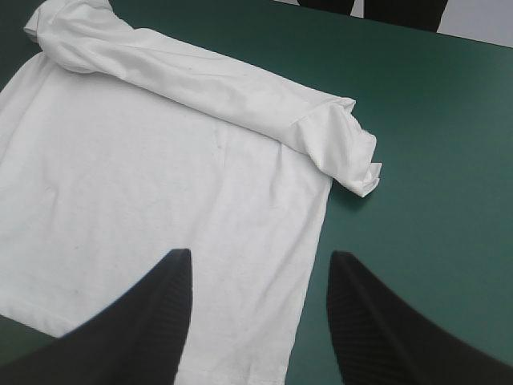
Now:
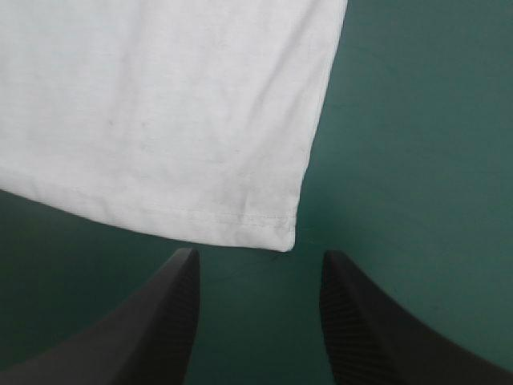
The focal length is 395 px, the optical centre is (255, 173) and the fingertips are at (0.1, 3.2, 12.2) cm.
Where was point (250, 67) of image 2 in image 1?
[258, 273]
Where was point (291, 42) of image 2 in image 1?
[285, 260]
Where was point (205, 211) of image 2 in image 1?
[221, 373]
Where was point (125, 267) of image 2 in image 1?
out of view
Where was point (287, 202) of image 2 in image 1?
[279, 370]
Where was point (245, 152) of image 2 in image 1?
[252, 331]
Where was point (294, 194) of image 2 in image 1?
[284, 364]
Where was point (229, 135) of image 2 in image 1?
[242, 318]
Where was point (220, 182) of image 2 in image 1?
[232, 352]
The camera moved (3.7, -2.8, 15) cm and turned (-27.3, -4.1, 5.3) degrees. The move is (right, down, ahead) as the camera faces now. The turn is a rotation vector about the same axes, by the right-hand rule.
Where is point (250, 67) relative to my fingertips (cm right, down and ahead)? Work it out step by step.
Same point in image 1: (258, 273)
Lens distortion: small
With the camera's turn undone = (258, 273) rotated by (27.3, 4.1, -5.3) degrees = (287, 79)
Shift in x = 287 − 250 = 37 px
Pixels from centre = 287 − 255 = 32 px
Depth = (focal length × move right − pixels from centre × move ahead) / shift = (395 × 3.7 − 32 × 15) / 37 = (1461.5 − 480) / 37 = 981.5 / 37 = 26.5 cm
Right of the camera = (x − centre x) × depth / focal length = (250 − 255) × 26.5 / 395 = -0.3 cm
Down from the camera = (y − centre y) × depth / focal length = (67 − 173) × 26.5 / 395 = -7.1 cm
Offset = (right, down, depth) − fingertips = (-0.3, -7.1, 26.5) − (0.1, 3.2, 12.2) = (-0.4, -10.3, 14.3) cm
Would the fingertips close on that exact spot? no
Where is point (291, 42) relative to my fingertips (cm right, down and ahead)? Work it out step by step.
Same point in image 1: (285, 260)
Lens distortion: small
With the camera's turn undone = (285, 260) rotated by (27.3, 4.1, -5.3) degrees = (314, 64)
Shift in x = 314 − 291 = 23 px
Pixels from centre = 314 − 255 = 59 px
Depth = (focal length × move right − pixels from centre × move ahead) / shift = (395 × 3.7 − 59 × 15) / 23 = (1461.5 − 885) / 23 = 576.5 / 23 = 25.1 cm
Right of the camera = (x − centre x) × depth / focal length = (291 − 255) × 25.1 / 395 = 2.3 cm
Down from the camera = (y − centre y) × depth / focal length = (42 − 173) × 25.1 / 395 = -8.3 cm
Offset = (right, down, depth) − fingertips = (2.3, -8.3, 25.1) − (0.1, 3.2, 12.2) = (2.2, -11.5, 12.9) cm
Would the fingertips close on that exact spot? no
